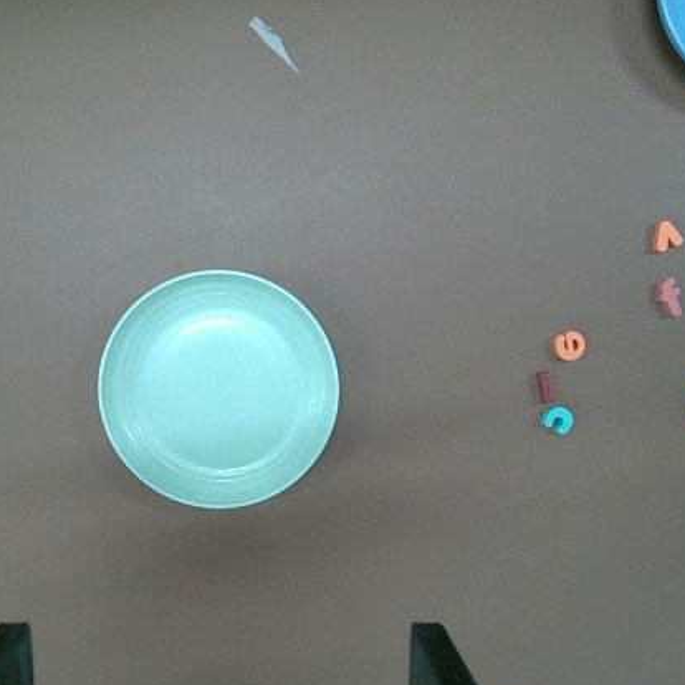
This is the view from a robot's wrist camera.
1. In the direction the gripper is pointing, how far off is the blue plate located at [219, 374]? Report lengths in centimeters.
38.9 centimeters
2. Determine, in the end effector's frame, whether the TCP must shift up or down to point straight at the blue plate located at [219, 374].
Up
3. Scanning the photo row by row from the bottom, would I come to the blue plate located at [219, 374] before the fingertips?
No
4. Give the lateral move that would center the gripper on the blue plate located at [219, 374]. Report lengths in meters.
Left: 0.028 meters
